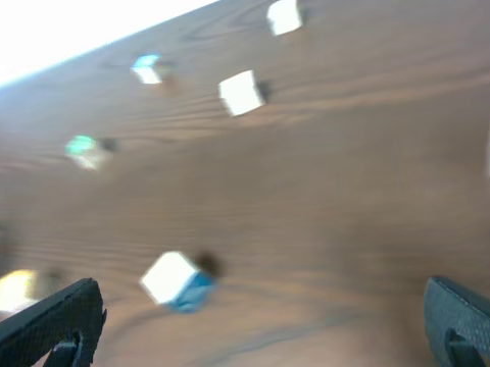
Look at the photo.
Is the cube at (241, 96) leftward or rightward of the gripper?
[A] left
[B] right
A

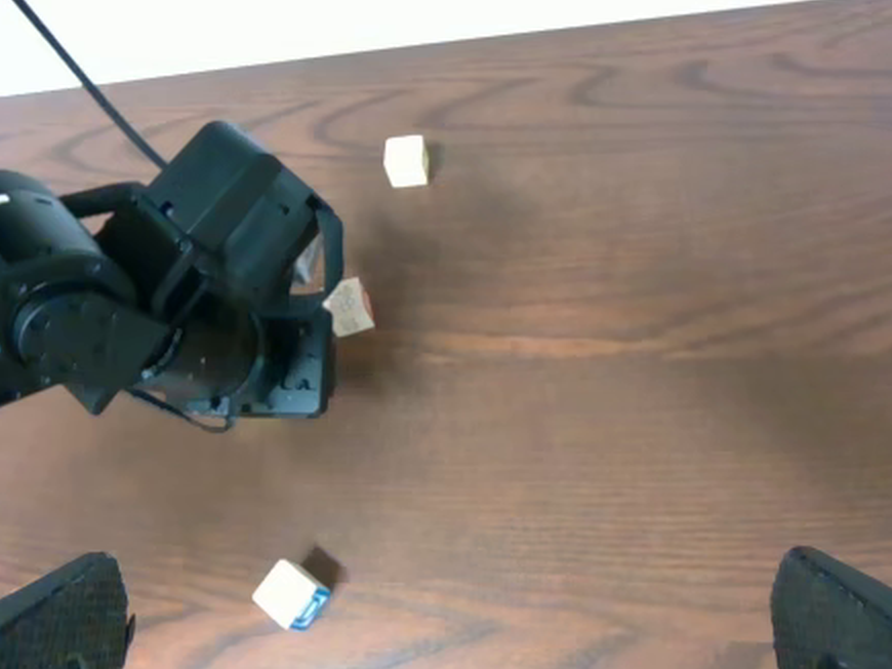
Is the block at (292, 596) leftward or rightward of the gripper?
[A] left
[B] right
A

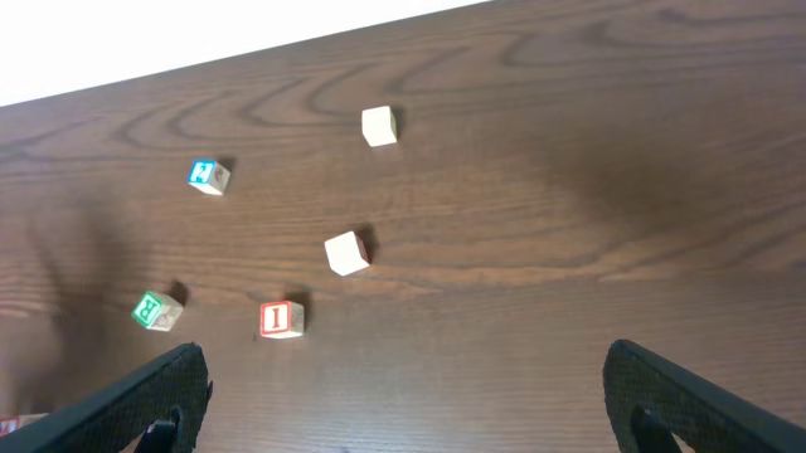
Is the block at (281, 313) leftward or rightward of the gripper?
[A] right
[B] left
B

